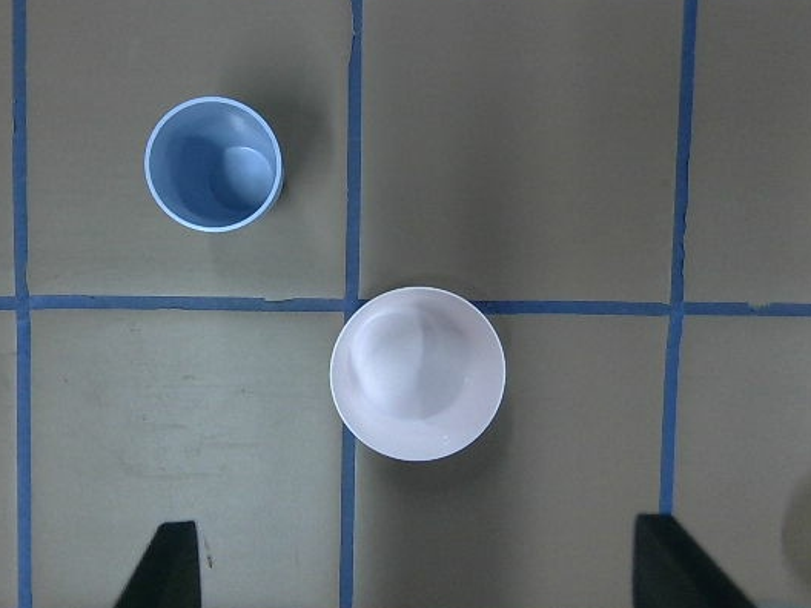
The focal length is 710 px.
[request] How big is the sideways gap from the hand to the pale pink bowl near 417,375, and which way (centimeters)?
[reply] 3.0 cm to the right
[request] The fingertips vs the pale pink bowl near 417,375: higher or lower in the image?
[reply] lower
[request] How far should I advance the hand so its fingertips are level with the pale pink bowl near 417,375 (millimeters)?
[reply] 363 mm
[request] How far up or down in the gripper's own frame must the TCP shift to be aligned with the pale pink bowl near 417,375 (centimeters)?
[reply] 5.6 cm down
